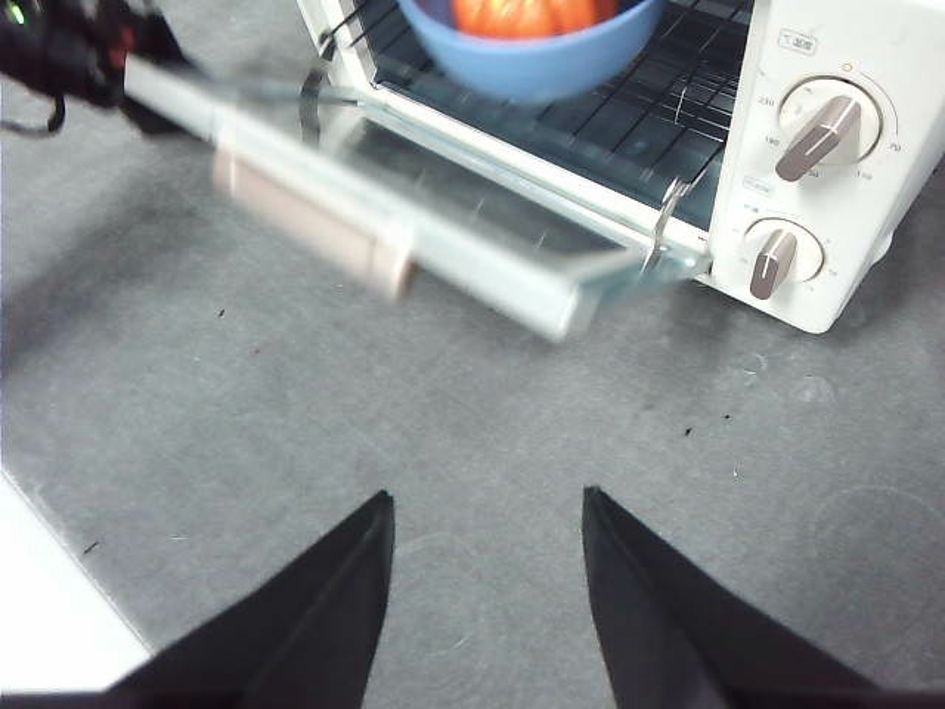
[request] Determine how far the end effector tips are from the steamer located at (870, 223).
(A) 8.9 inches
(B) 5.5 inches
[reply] A
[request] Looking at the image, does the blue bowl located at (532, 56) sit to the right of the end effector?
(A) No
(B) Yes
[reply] B
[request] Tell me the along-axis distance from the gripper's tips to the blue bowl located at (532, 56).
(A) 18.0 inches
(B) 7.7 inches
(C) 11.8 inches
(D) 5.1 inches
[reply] B
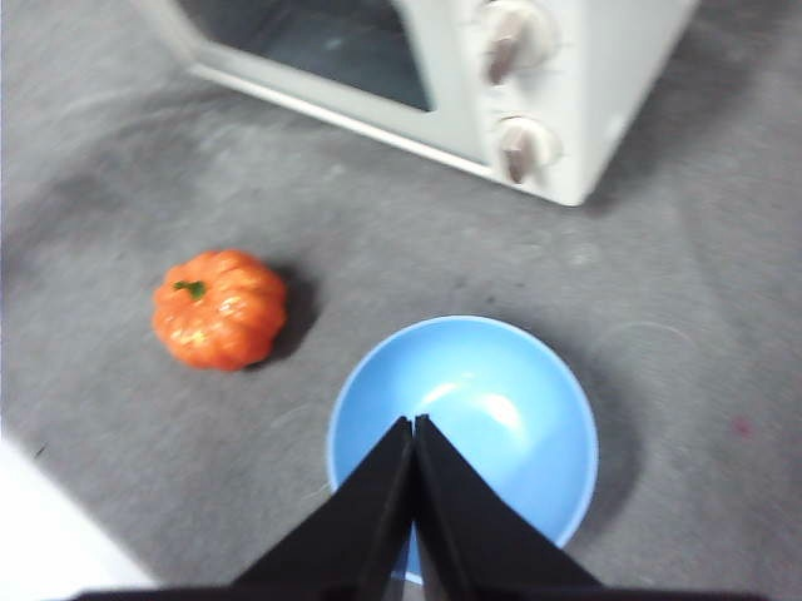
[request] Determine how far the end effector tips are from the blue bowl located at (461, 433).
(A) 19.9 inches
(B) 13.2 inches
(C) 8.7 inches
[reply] C
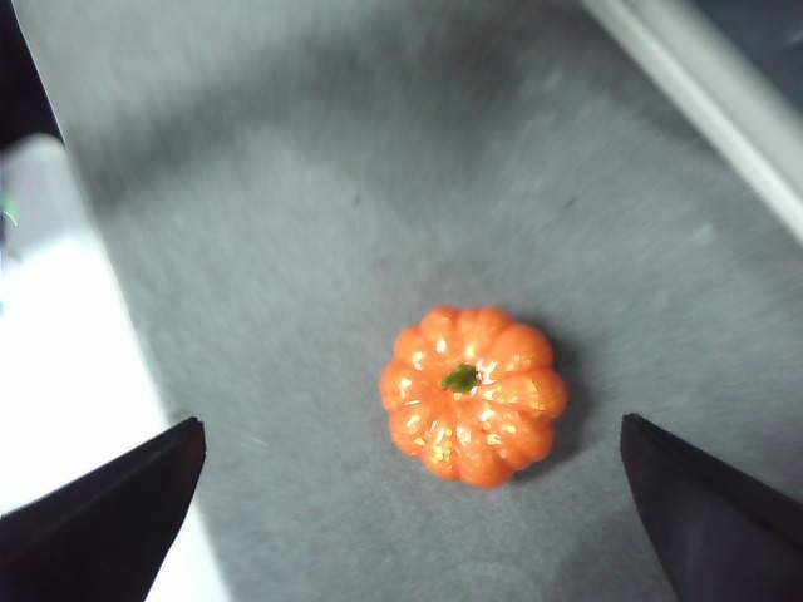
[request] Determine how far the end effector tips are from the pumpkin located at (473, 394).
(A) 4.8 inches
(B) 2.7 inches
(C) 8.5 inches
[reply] A
